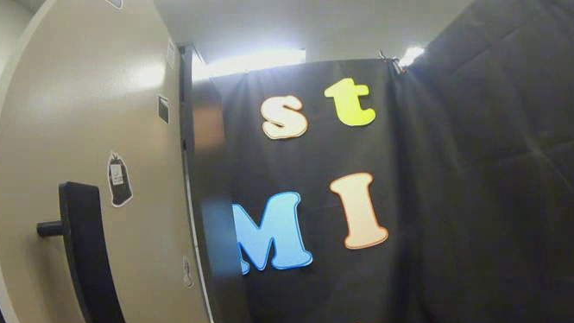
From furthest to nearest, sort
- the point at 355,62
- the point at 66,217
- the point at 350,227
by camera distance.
1. the point at 355,62
2. the point at 350,227
3. the point at 66,217

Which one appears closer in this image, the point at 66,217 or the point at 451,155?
the point at 66,217

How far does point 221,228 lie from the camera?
0.525 metres

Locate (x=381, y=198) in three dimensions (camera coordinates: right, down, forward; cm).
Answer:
(35.7, 14.8, 99.6)

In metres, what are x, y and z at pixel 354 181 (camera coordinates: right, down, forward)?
(0.257, 0.083, 1.031)

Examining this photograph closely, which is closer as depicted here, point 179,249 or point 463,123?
point 179,249

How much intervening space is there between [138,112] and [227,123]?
2.907 ft

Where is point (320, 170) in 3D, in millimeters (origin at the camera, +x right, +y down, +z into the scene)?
(129, 38, 1057)

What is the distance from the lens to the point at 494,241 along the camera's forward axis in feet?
1.954

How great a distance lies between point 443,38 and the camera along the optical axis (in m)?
0.867

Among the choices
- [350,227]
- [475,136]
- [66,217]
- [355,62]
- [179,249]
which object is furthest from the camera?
[355,62]

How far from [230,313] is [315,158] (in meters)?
0.756

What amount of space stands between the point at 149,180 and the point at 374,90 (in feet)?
3.788

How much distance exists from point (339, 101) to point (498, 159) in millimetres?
726

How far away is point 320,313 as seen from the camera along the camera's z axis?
84.1 centimetres

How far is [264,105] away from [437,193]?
80.7 centimetres

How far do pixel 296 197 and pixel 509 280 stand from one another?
2.603ft

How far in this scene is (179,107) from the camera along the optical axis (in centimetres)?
44.5

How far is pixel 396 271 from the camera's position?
2.877 feet

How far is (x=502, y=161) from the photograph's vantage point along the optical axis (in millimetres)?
620

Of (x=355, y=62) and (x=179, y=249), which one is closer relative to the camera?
(x=179, y=249)

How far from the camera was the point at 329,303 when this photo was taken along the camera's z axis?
0.853 metres

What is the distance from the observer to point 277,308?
0.854 m
